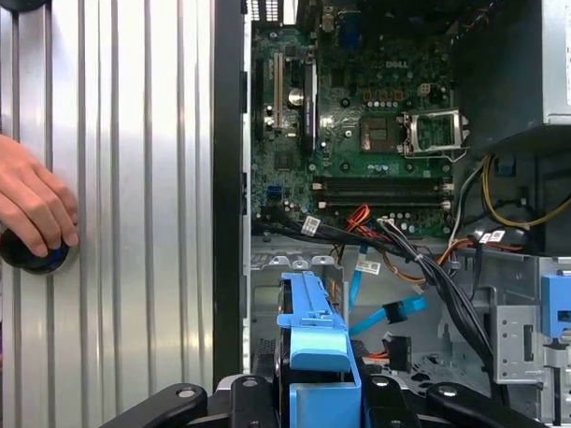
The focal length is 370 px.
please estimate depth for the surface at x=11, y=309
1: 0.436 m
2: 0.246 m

1

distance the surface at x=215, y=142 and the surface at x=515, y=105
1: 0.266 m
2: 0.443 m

1

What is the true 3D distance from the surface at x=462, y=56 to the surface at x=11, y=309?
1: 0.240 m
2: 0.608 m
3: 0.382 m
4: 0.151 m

2

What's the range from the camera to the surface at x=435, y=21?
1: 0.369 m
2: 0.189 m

1

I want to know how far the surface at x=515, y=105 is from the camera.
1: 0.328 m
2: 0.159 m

1

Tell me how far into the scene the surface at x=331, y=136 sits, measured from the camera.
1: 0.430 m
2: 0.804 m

1

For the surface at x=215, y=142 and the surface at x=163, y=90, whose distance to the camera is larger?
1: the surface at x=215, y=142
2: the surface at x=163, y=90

2

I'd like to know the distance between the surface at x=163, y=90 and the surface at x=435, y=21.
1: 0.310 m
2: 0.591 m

1

